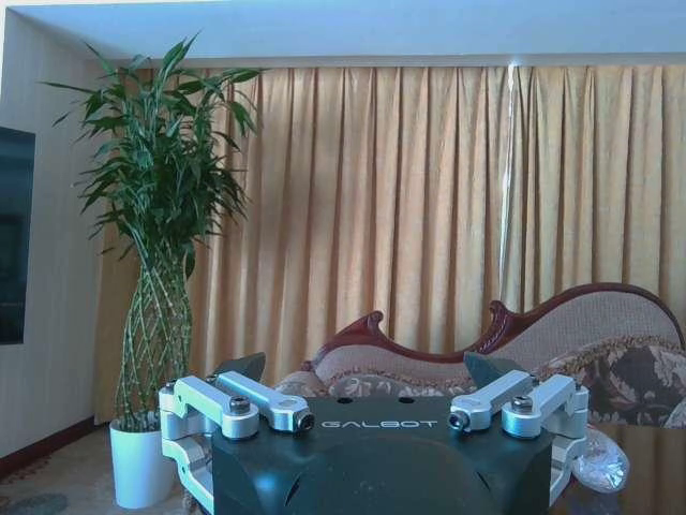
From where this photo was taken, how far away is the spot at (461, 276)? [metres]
2.49 meters

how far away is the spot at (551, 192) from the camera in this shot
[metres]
2.48 meters

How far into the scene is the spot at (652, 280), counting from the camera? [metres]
2.39 meters

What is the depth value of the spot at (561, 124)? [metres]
2.50 meters

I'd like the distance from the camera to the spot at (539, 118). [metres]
2.51 meters

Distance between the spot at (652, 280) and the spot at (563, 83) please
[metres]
1.27 meters

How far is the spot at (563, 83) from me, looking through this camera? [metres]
2.51 meters

